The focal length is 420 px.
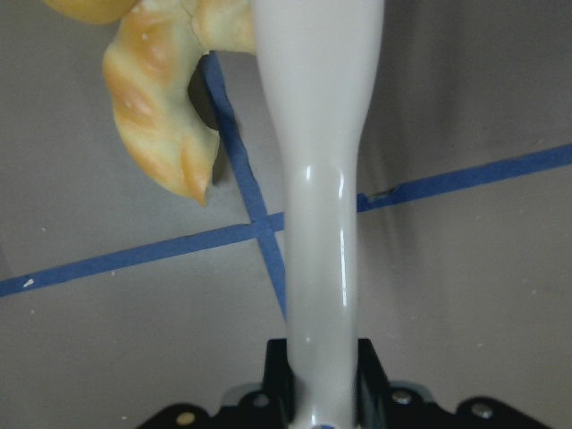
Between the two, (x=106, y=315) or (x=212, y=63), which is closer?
(x=212, y=63)

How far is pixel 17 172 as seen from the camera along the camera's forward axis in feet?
0.69

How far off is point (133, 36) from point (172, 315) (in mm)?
150

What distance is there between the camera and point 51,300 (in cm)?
24.1

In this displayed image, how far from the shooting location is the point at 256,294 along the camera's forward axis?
230mm

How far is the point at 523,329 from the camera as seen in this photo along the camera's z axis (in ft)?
0.74

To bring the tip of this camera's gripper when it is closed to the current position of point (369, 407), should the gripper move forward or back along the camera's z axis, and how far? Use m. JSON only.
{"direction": "back", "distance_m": 0.036}

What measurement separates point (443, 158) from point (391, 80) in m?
0.04

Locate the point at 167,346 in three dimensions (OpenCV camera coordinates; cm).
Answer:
(-7.2, 7.8, 24.9)

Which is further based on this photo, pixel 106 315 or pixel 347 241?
pixel 106 315

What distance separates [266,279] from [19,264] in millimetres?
140

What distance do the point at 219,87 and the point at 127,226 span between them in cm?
8.9

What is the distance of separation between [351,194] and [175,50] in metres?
0.09

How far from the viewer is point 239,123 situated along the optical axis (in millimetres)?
193

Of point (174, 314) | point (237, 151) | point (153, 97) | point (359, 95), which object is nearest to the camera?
point (359, 95)

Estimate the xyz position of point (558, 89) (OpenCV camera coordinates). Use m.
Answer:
(0.117, -0.054, 0.178)

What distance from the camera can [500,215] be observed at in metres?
0.20

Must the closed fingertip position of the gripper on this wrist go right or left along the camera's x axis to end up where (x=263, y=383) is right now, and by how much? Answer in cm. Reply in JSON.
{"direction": "left", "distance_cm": 1.9}

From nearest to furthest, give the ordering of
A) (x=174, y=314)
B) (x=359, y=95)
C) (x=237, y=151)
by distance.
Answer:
(x=359, y=95)
(x=237, y=151)
(x=174, y=314)

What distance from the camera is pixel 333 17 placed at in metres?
0.11

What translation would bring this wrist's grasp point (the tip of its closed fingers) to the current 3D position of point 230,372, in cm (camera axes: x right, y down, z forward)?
(-4.7, 3.8, 9.3)

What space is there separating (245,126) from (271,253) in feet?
0.22

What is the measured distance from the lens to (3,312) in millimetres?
248

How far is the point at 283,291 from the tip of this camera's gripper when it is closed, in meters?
0.07

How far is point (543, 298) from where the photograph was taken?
0.22 m

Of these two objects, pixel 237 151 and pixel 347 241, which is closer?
pixel 347 241

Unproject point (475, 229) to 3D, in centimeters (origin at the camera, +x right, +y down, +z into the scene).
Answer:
(9.3, 0.7, 20.6)
